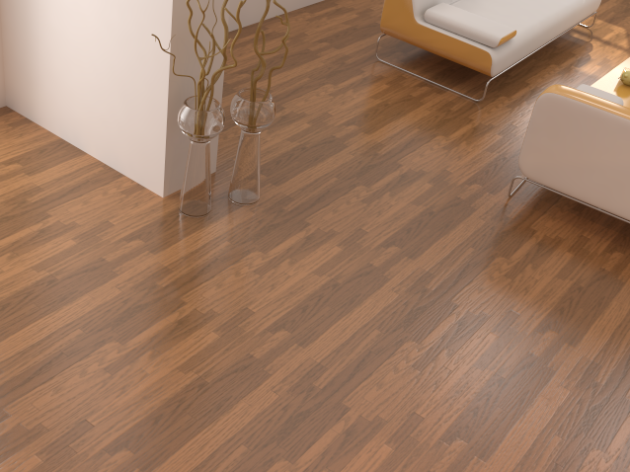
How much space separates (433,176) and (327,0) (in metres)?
2.43

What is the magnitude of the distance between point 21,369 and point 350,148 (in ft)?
7.13

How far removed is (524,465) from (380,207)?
1579 mm

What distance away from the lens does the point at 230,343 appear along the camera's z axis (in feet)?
11.0

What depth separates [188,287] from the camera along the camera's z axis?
11.7 ft

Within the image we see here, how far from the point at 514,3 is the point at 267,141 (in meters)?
2.34

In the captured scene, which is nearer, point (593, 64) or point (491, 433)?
point (491, 433)

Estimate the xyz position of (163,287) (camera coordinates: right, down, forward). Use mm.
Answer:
(-603, 205, 3563)

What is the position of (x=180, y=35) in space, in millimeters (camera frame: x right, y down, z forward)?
(-561, -838, 3652)

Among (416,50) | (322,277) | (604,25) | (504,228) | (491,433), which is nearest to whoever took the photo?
(491,433)

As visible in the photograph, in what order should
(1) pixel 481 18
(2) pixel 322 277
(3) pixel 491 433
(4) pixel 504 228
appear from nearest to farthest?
(3) pixel 491 433 → (2) pixel 322 277 → (4) pixel 504 228 → (1) pixel 481 18

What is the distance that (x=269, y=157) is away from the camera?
449cm

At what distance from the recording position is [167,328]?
338 centimetres

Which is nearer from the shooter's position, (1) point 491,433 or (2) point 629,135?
(1) point 491,433

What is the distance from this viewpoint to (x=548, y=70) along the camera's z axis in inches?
234

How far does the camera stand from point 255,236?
3923 mm

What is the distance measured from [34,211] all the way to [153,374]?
1110mm

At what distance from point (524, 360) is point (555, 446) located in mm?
434

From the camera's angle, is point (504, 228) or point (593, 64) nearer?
point (504, 228)

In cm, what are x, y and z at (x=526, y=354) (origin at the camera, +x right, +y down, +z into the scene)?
(85, 48, 351)

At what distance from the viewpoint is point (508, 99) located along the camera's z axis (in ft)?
17.9

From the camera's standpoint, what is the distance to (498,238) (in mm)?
4162

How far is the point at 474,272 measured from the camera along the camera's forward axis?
3.92m
